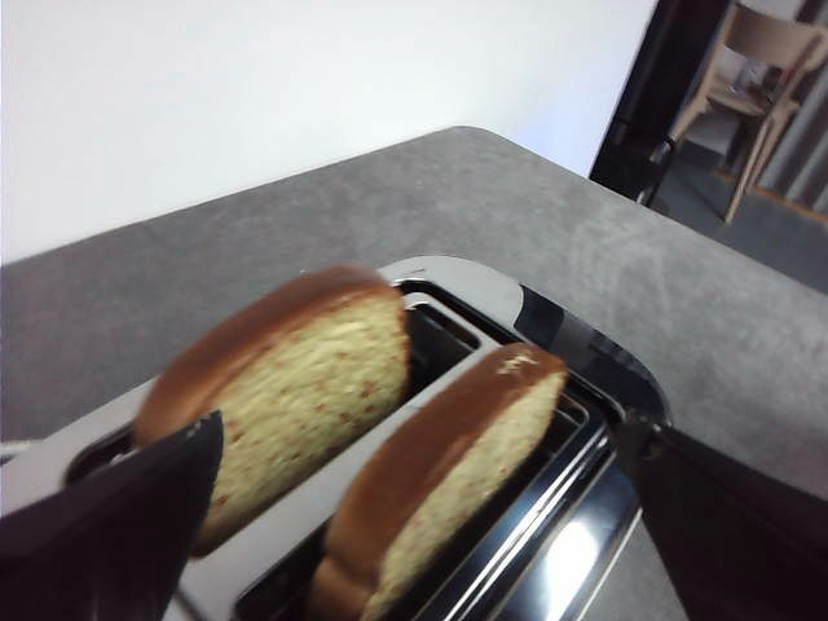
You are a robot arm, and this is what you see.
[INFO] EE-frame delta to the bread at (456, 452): Right by 0.3 inches / down by 0.7 inches / forward by 0.8 inches.
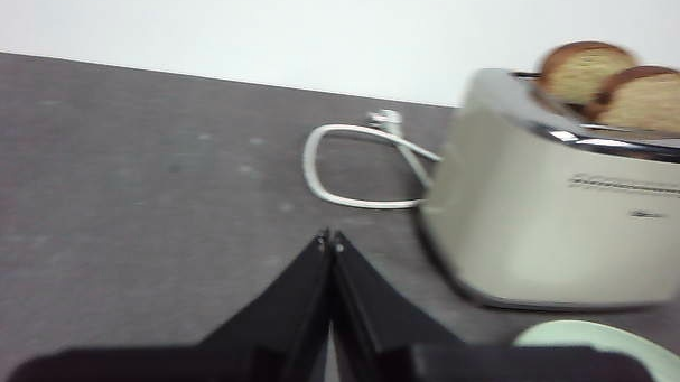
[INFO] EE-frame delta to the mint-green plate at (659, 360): Right by 10.4 inches / down by 9.2 inches / forward by 8.1 inches.
